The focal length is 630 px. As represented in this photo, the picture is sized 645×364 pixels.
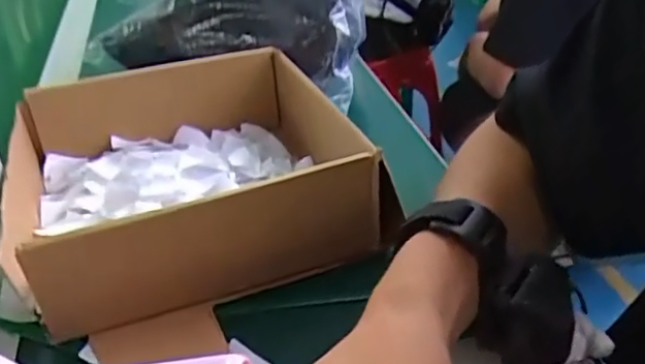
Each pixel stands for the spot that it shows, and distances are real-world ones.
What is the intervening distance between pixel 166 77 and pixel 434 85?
121.5cm

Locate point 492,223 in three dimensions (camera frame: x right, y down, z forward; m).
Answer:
(0.087, 0.021, 0.321)

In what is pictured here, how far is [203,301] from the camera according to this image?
0.37 metres

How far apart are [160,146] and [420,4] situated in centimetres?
110.7

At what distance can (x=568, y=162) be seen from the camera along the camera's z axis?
293 millimetres

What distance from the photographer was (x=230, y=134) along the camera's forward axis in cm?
51.0

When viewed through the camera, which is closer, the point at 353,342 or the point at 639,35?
the point at 353,342

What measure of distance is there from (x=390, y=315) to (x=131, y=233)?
14.9 cm

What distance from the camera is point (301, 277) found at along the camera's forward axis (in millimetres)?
390

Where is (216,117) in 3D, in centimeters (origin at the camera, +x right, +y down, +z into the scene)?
(-9.4, -5.7, 56.7)

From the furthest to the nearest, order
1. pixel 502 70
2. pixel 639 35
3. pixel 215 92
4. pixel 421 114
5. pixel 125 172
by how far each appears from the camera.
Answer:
1. pixel 421 114
2. pixel 502 70
3. pixel 215 92
4. pixel 125 172
5. pixel 639 35

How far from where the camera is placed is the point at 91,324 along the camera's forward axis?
35.1cm

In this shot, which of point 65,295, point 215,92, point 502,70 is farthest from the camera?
point 502,70

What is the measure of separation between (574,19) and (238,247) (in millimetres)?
1063

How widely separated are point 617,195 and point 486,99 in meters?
1.03

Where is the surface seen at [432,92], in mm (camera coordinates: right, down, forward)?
(287, -232, 1644)

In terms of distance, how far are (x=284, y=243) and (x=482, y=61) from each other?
1.02 meters

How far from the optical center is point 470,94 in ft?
4.20

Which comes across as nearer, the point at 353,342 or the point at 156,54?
the point at 353,342

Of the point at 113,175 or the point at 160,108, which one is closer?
the point at 113,175

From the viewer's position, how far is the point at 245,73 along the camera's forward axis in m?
0.53

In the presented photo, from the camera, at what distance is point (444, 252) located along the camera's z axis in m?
0.29

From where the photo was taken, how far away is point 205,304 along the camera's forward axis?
1.221 feet
